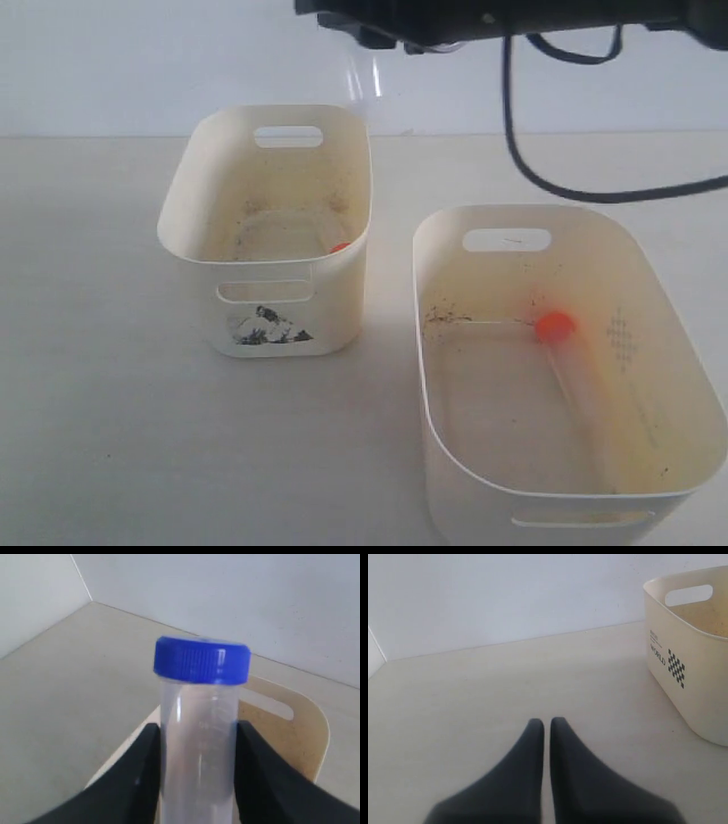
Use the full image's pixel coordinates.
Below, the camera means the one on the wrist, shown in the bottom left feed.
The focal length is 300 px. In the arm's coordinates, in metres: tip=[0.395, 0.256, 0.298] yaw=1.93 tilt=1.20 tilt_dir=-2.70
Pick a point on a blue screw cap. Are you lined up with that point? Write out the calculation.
Blue screw cap: pixel (201, 661)
Spot straight below the gripper: (195, 744)
Error right in the picture ≈ 0.010 m
Error up in the picture ≈ 0.004 m
Picture right, in the arm's axes = (cos(yaw), sin(yaw)) = (cos(1.93), sin(1.93)) = (-0.352, 0.936)
Picture up, in the arm's axes = (-sin(yaw), cos(yaw)) = (-0.936, -0.352)
Move = error right * picture right + error up * picture up = 0.010 * (-0.352, 0.936) + 0.004 * (-0.936, -0.352) = (-0.007, 0.008) m
Target = tip + move = (0.395, 0.256) + (-0.007, 0.008) = (0.388, 0.264) m
Length of the move = sqrt((-0.007)^2 + 0.008^2) = 0.011 m
Lined up (within 0.02 m)? 0.011 < 0.02, so yes
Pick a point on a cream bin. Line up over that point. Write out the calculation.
Cream bin: pixel (291, 737)
Spot straight below the gripper: (195, 744)
Error right in the picture ≈ 0.075 m
Error up in the picture ≈ 0.158 m
Picture right, in the arm's axes = (cos(yaw), sin(yaw)) = (cos(1.93), sin(1.93)) = (-0.352, 0.936)
Picture up, in the arm's axes = (-sin(yaw), cos(yaw)) = (-0.936, -0.352)
Move = error right * picture right + error up * picture up = 0.075 * (-0.352, 0.936) + 0.158 * (-0.936, -0.352) = (-0.174, 0.015) m
Target = tip + move = (0.395, 0.256) + (-0.174, 0.015) = (0.221, 0.271) m
Length of the move = sqrt((-0.174)^2 + 0.015^2) = 0.175 m
Already lined up (within 0.02 m)? 0.175 >= 0.02, so no
